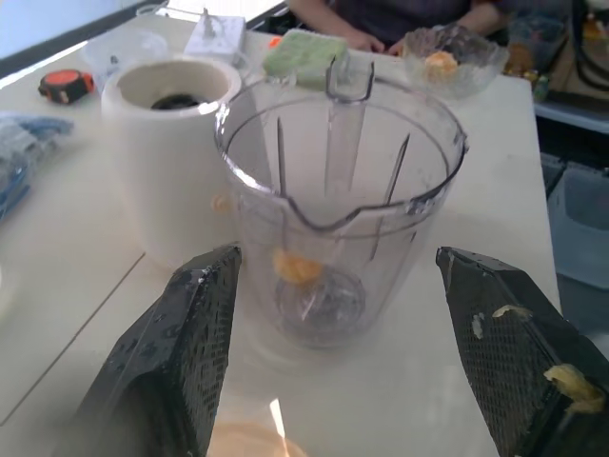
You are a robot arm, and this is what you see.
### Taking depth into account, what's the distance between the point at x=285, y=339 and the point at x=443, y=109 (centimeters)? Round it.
21

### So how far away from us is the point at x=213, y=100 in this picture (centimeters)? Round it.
29

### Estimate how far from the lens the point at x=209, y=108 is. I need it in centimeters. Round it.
25

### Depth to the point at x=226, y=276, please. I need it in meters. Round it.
0.09

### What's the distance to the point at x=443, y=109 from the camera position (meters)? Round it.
0.21

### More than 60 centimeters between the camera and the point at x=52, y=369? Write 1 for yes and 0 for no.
0

